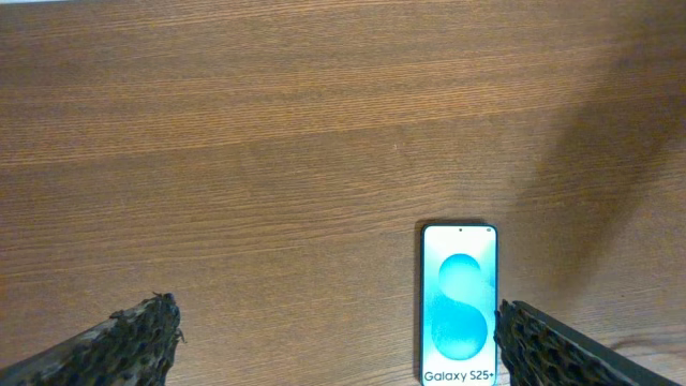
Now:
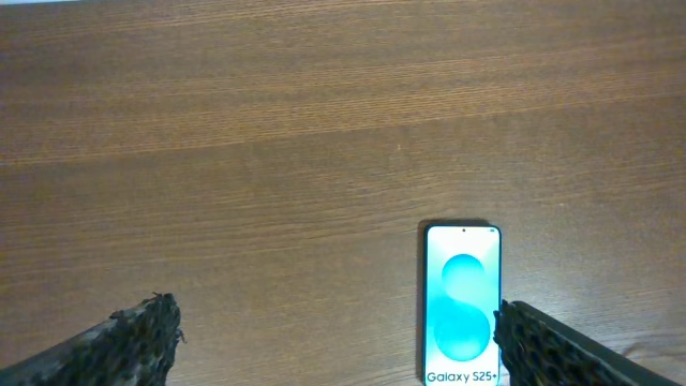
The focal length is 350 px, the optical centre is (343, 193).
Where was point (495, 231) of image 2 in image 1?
[492, 230]
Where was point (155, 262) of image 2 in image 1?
[152, 262]
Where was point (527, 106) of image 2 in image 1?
[523, 106]
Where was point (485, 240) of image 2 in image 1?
[481, 240]
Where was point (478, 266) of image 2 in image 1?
[475, 265]
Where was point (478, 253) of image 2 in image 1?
[475, 253]
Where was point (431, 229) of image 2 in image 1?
[428, 229]
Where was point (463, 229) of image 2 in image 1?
[460, 229]
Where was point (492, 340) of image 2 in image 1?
[491, 339]
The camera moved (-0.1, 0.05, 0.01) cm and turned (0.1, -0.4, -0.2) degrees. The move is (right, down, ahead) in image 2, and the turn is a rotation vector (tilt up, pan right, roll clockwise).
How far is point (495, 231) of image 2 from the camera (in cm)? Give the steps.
In image 1: (492, 230)
Lens distortion: small
With the camera's turn undone = (492, 230) rotated by (-0.1, 0.4, 0.2) degrees = (495, 231)
Disparity in x = 495 - 495 = 0 px, too small to triangulate
Depth ≈ 34.3 cm
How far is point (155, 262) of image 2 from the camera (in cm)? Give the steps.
In image 1: (152, 262)
Lens distortion: small
With the camera's turn undone = (152, 262) rotated by (-0.1, 0.4, 0.2) degrees = (155, 262)
Disparity in x = 155 - 155 = 0 px, too small to triangulate
Depth ≈ 32.1 cm
